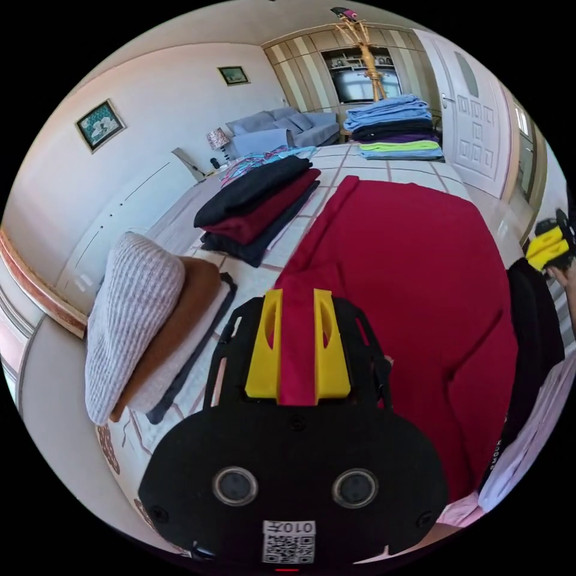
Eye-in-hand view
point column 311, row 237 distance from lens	350 millimeters
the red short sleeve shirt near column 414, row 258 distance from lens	247 millimeters
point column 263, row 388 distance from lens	63 millimeters
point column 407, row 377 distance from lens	169 millimeters
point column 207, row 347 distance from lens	300 millimeters
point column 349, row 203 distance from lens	383 millimeters
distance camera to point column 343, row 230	335 millimeters
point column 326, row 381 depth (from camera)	65 millimeters
